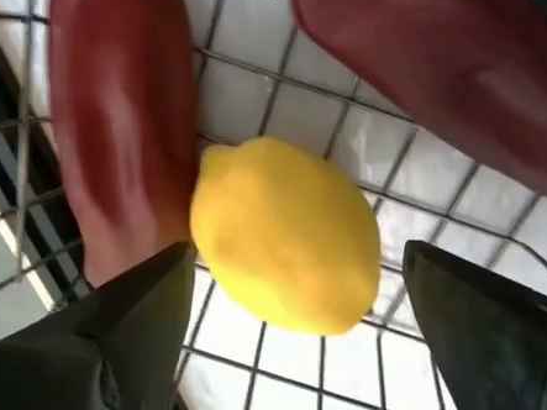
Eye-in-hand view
If the red pepper located at (122, 82) is to end up where the small yellow round fruit located at (280, 220) is now, must it go right or left in the camera view? Answer: Right.
Which way, left or right in the image, would the small yellow round fruit located at (280, 220) be shoved if the red pepper located at (122, 82) were pushed straight into it? Answer: Right.
